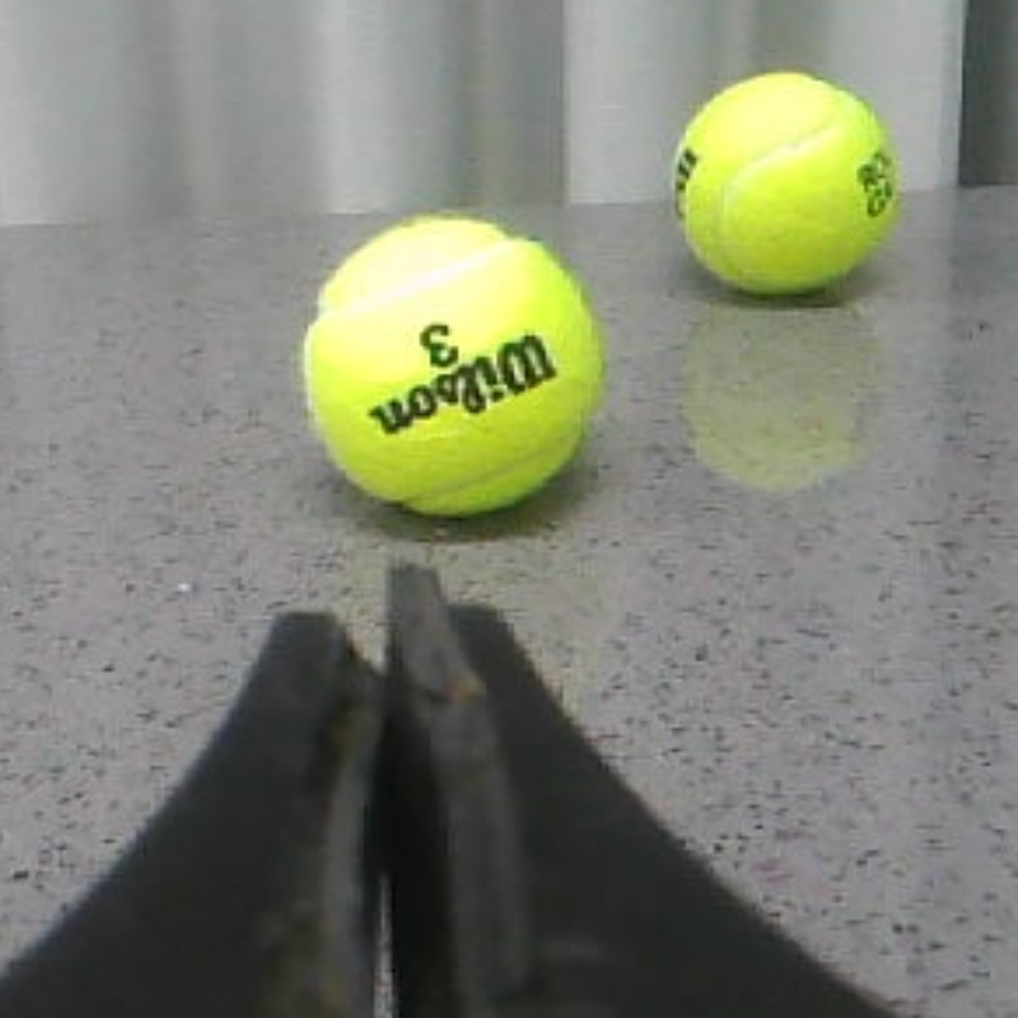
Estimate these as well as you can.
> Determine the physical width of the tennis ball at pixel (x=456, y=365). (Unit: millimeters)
roughly 65 millimeters
